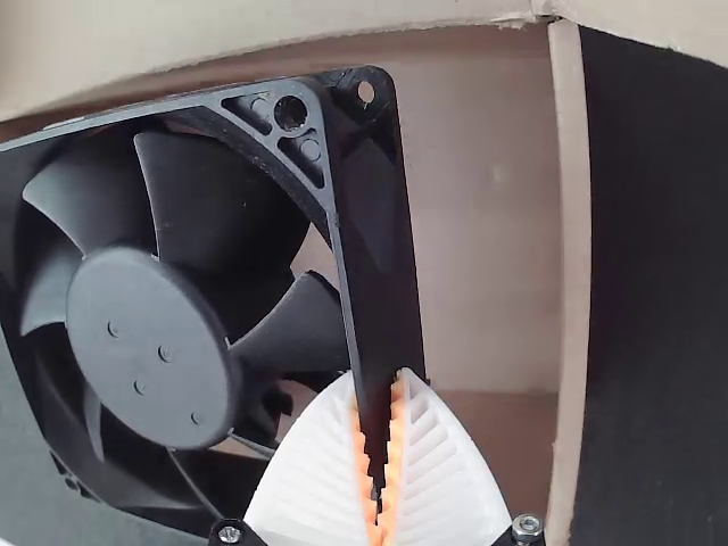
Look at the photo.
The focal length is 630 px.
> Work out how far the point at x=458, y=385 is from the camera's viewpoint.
24.8 cm
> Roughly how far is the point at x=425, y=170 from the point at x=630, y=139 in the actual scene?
7.6 cm
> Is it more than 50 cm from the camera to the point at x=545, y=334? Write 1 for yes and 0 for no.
0
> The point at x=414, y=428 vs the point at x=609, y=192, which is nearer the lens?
the point at x=414, y=428
